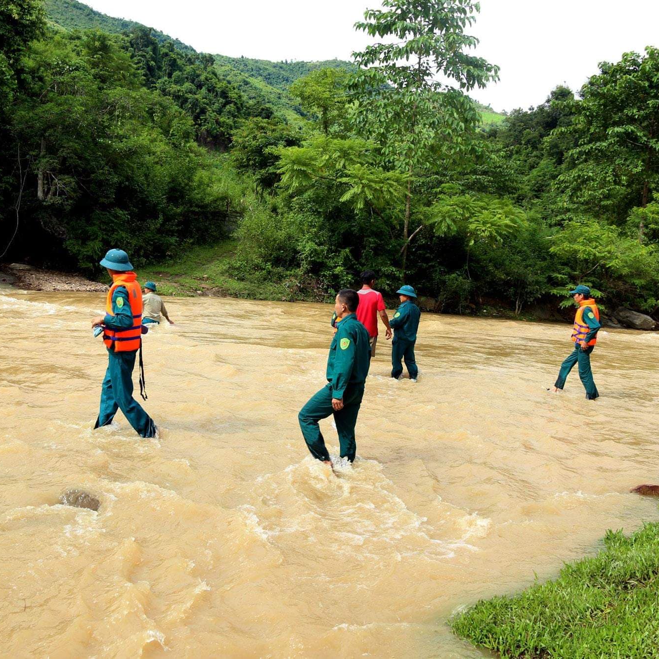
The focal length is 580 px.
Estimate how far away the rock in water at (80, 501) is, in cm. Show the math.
Endpoints: (60, 497), (100, 505)
Actual size ≈ 33.1 cm
Size in pixels = √((100 − 60)² + (505 − 497)²) = 41 px
Distance from the camera = focal length × actual size / size in pixels = 580 × 33.1 / 41 = 468.2 cm
